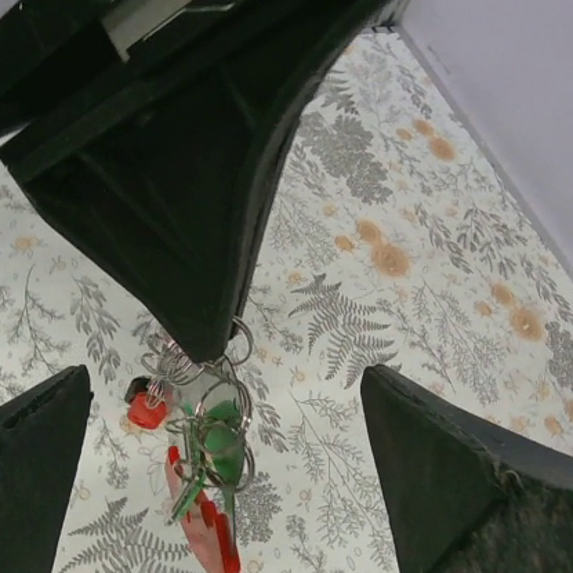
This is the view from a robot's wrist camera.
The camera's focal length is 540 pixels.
Is the red clip located at (205, 523) left or right of the gripper, and by how much? Roughly is fine.
Answer: 8 millimeters to the left
